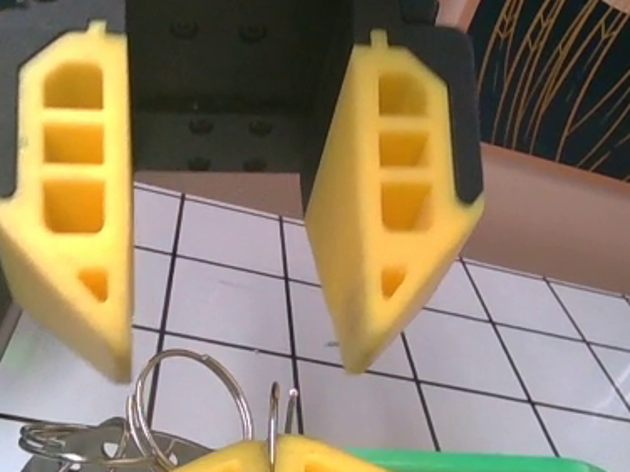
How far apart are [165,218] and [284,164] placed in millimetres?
432

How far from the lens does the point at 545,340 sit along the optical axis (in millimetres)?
635

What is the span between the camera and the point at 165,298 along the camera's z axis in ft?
1.660

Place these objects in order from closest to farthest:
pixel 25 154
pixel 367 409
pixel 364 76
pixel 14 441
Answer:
pixel 25 154 < pixel 364 76 < pixel 14 441 < pixel 367 409

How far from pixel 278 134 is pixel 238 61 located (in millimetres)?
25

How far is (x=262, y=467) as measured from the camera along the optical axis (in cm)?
8.0

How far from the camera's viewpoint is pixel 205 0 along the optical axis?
5.73 inches

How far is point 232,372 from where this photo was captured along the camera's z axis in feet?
1.516

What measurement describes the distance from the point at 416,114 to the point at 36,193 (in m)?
0.077

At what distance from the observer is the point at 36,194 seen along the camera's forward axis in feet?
0.367

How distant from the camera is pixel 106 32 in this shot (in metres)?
0.125

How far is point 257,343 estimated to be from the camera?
1.627 feet

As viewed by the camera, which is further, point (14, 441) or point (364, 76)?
point (14, 441)

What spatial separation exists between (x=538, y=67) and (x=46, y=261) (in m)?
0.657

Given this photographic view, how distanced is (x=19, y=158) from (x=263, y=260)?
0.482 metres

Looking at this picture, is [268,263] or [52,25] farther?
[268,263]

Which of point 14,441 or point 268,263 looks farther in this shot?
point 268,263

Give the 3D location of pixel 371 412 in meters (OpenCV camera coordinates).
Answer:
(0.039, 0.125, 0.474)

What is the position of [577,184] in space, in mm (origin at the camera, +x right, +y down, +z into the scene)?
(289, -57, 756)

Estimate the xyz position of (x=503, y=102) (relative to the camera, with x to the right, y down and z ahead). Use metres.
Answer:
(0.193, -0.137, 0.697)

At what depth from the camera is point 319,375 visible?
49.0 cm

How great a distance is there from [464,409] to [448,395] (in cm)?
1.6

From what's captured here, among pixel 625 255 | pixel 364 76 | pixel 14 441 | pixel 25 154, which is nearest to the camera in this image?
pixel 25 154
